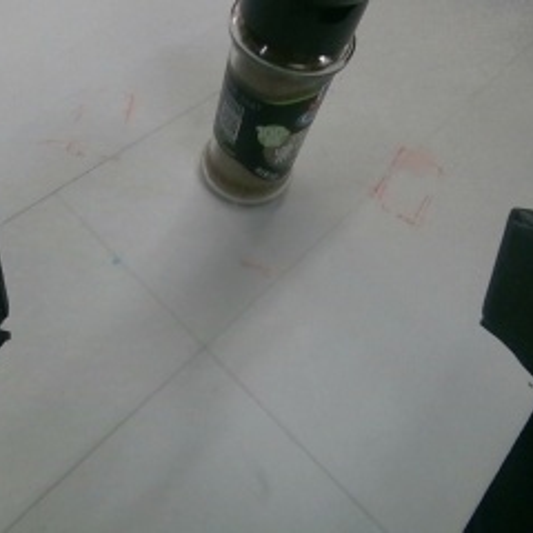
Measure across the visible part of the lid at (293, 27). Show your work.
Real size ≈ 3.2 cm
Edge pixels: (247, 27), (354, 27)
Apparent size = 354 - 247 = 107 px
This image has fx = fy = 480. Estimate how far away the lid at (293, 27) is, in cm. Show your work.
Depth = focal length · real size / apparent size = 480 · 3.2 / 107 = 14.4 cm
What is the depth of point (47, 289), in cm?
18.4
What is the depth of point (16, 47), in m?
0.243
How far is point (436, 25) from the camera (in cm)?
30.6
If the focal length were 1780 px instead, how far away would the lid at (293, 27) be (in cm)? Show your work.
Depth = focal length · real size / apparent size = 1780 · 3.2 / 107 = 53.2 cm
